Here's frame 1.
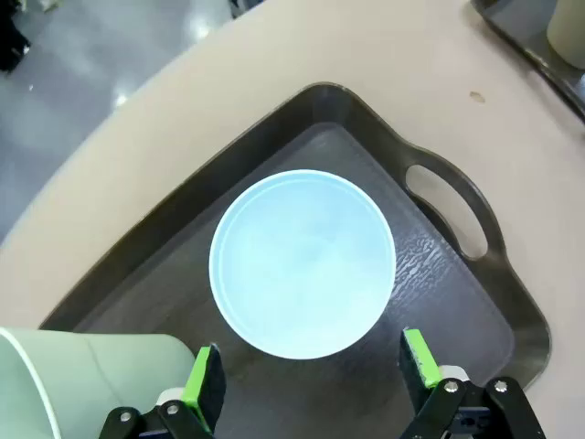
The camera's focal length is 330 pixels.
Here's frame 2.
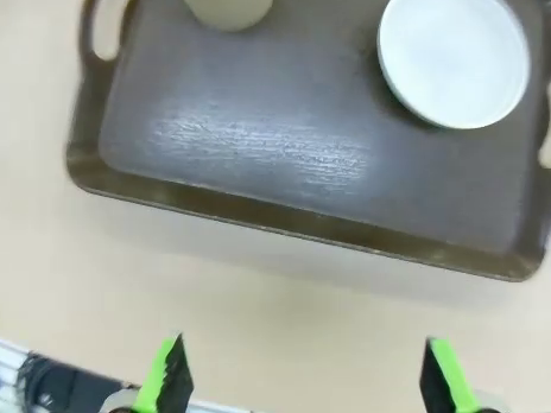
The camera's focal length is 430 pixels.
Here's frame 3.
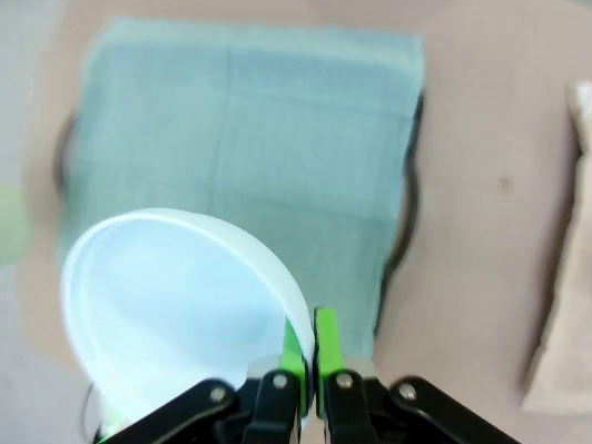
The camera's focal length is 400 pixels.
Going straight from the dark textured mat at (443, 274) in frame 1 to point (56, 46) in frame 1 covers 259.0 centimetres.
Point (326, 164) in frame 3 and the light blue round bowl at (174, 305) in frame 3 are 26.9 centimetres apart.
